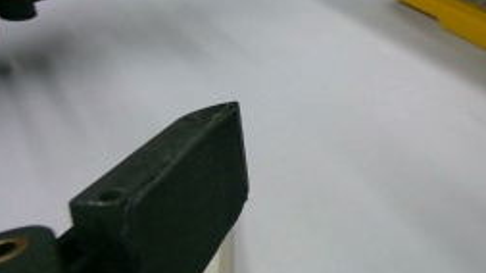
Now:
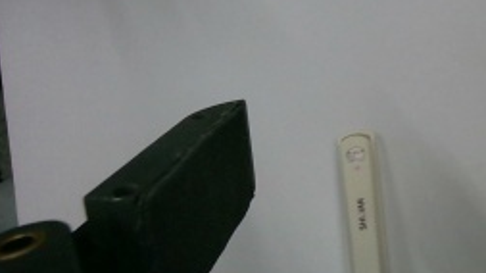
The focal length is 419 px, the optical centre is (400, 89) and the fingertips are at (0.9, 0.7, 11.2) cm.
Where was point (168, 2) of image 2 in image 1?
[81, 131]
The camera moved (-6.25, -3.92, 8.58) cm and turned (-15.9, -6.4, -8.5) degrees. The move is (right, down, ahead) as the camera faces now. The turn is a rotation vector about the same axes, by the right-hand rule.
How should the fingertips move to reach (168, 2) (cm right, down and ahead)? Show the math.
Same point in image 1: (81, 131)
Lens distortion: small
With the camera's turn undone = (81, 131) rotated by (15.9, 6.4, 8.5) degrees = (148, -27)
Shift in y = -27 - 2 = -29 px
Pixels from centre = -27 - 89 = -116 px
Depth = (focal length * move down - pixels from centre * move ahead) / shift = (419 * (-3.92) - (-116) * 8.58) / (-29) = (-1642.48 - (-995.28)) / (-29) = -647.2 / (-29) = 22.3 cm
Right of the camera = (x - centre x) * depth / focal length = (168 - 400) * 22.3 / 419 = -12.3 cm
Down from the camera = (y - centre y) * depth / focal length = (2 - 89) * 22.3 / 419 = -4.6 cm
Offset = (right, down, depth) - fingertips = (-12.3, -4.6, 22.3) - (0.9, 0.7, 11.2) = (-13.2, -5.3, 11.1) cm
Is that point where the fingertips would close? no
